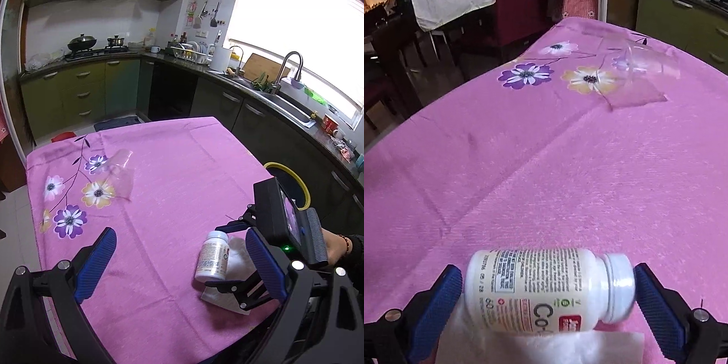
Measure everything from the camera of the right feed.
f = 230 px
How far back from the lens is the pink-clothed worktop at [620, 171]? The camera is separated from the pink-clothed worktop at [620, 171] by 177 mm.
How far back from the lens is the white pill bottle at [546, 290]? The camera is separated from the white pill bottle at [546, 290] by 93 mm.
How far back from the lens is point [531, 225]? The camera is separated from point [531, 225] by 154 mm.
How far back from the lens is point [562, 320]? The camera is separated from point [562, 320] by 90 mm.
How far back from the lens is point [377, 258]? The camera is separated from point [377, 258] by 144 mm.
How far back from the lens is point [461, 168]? The camera is separated from point [461, 168] by 189 mm.
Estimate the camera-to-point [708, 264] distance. Relative to the camera, point [708, 264] sits at a depth of 127 mm.
